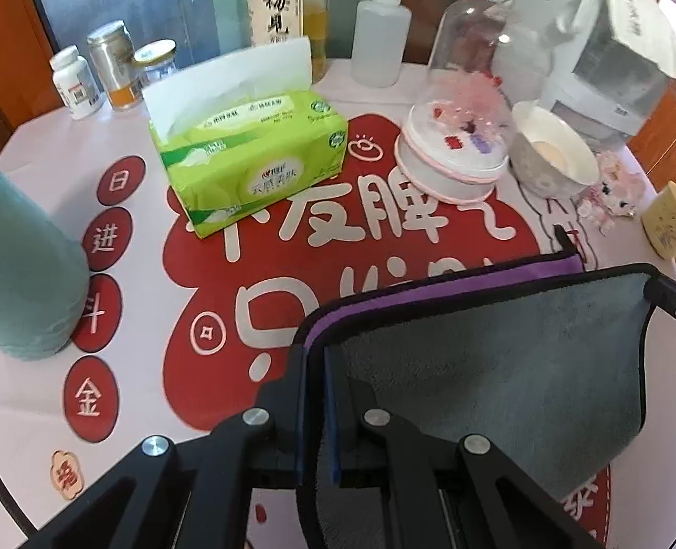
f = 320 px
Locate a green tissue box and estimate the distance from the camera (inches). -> (253,163), 8 in
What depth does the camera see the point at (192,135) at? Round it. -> 7 in
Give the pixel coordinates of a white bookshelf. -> I can't answer that: there isn't a white bookshelf in the photo.
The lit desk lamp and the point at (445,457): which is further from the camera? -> I don't see a lit desk lamp.
